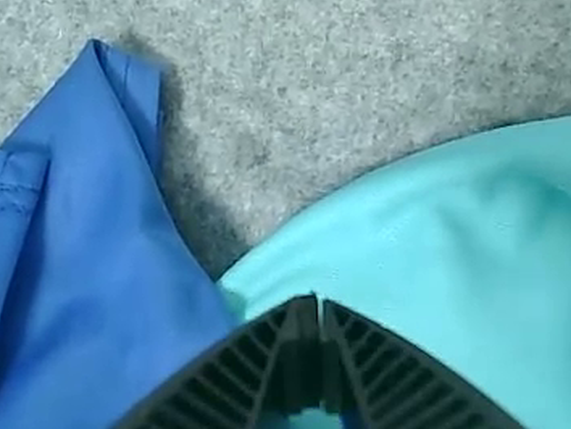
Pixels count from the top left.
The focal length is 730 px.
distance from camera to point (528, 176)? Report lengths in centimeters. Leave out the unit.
19.4
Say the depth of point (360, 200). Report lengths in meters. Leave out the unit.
0.206
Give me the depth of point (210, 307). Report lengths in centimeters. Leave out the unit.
21.7
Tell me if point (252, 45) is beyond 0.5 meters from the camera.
no
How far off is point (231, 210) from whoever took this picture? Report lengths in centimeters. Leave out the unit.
23.6
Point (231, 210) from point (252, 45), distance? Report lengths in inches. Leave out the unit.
2.1
